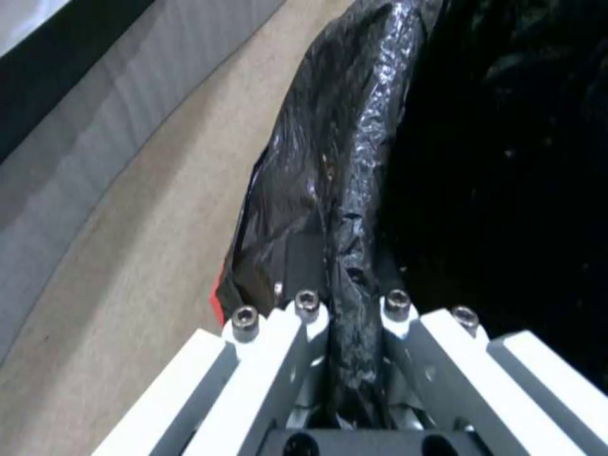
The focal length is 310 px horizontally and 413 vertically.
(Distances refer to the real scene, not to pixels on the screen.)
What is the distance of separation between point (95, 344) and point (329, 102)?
1.561 feet

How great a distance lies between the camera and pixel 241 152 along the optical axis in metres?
0.619

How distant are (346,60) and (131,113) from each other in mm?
553

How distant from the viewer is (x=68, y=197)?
491 mm

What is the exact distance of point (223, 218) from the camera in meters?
0.547

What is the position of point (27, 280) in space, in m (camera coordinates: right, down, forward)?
(-0.407, 0.059, 0.447)

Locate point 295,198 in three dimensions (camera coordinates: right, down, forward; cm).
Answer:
(-0.4, -0.9, 13.4)

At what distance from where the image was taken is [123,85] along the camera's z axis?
0.527 m

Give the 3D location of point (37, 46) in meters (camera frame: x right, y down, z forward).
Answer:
(-0.295, -0.150, 0.337)

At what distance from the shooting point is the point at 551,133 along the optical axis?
0.185 m

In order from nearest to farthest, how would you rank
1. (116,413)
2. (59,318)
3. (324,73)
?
(324,73) < (116,413) < (59,318)

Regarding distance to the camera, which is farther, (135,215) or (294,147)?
(135,215)

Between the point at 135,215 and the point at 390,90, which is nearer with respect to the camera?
the point at 390,90

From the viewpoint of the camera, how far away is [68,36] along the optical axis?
37.2cm

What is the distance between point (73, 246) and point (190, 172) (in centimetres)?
21.3

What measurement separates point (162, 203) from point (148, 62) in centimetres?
19.7

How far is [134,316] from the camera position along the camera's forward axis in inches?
18.33

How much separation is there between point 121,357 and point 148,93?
14.29 inches

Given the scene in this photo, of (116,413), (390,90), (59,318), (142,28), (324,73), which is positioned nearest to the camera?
(390,90)

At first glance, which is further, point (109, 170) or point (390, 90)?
point (109, 170)

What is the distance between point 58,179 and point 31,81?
0.156 meters

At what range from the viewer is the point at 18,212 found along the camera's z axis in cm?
42.4

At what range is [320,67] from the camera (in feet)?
0.479
